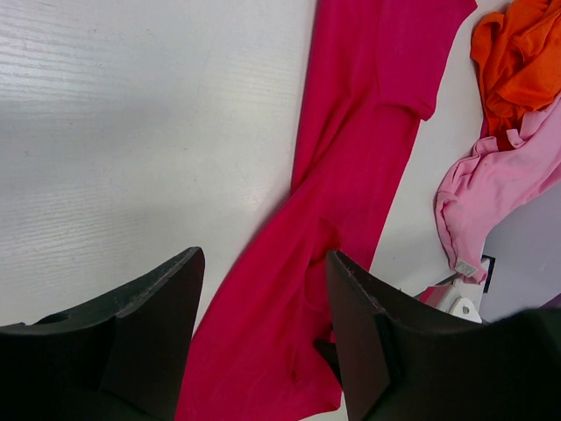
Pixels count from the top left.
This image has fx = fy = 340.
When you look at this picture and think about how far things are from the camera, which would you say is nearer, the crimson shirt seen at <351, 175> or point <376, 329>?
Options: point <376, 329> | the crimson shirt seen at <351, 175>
point <376, 329>
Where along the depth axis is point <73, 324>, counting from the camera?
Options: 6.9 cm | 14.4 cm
6.9 cm
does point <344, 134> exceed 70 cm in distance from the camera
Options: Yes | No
No
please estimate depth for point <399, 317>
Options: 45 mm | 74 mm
74 mm
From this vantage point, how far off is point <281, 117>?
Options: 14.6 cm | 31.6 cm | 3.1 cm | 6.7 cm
31.6 cm
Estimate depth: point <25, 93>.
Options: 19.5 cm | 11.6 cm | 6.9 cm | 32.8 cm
19.5 cm
